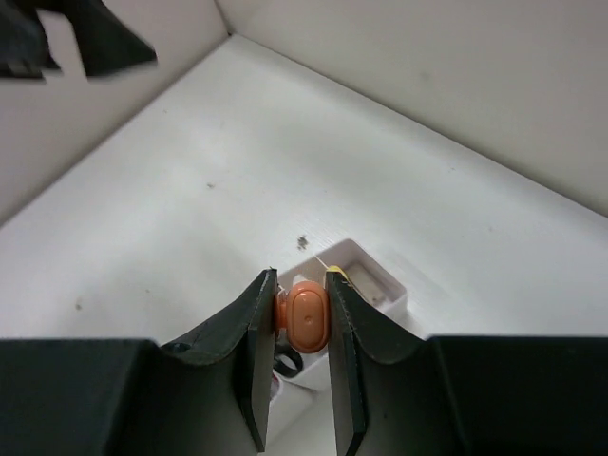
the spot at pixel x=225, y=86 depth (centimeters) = 73.2
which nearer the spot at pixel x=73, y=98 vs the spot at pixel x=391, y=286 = spot at pixel x=391, y=286
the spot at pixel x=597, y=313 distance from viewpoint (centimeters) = 39.2
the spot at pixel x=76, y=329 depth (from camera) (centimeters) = 54.6
